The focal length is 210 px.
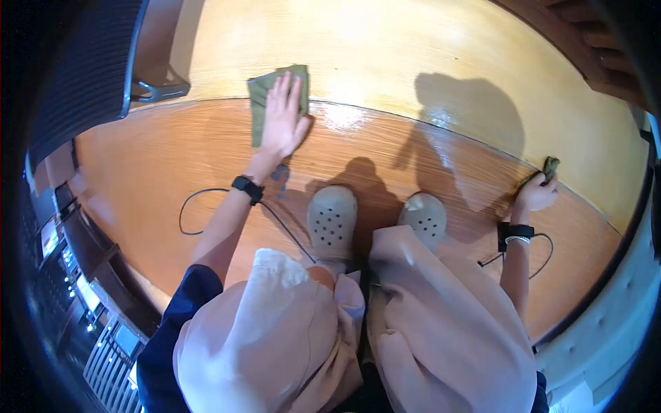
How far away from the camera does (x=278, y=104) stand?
333 millimetres

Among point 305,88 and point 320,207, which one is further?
point 320,207

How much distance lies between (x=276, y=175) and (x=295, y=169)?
0.155 ft

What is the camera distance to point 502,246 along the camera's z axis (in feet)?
1.278

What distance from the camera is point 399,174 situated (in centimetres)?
40.1

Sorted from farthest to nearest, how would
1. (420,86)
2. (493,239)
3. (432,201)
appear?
(493,239) > (432,201) > (420,86)

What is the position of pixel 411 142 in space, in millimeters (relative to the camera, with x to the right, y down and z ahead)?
(124, -132, 367)

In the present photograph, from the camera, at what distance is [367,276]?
1.479 ft

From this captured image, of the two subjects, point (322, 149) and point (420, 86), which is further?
point (322, 149)

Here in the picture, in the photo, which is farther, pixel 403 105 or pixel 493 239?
pixel 493 239

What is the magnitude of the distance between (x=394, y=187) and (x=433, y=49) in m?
0.289

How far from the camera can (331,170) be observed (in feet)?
1.375

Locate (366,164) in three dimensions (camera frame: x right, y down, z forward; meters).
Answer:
(0.041, -0.094, 0.405)

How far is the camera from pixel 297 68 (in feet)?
1.031

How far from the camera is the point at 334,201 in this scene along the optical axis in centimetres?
40.3

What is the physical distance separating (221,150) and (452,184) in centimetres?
53.0

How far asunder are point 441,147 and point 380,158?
122mm

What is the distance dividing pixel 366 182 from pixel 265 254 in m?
0.300

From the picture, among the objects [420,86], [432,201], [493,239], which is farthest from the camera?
[493,239]

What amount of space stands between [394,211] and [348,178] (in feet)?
0.395

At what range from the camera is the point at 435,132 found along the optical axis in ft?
1.150

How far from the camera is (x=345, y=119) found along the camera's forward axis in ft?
1.192

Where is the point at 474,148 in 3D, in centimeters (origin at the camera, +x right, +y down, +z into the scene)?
(25.8, -12.9, 35.1)
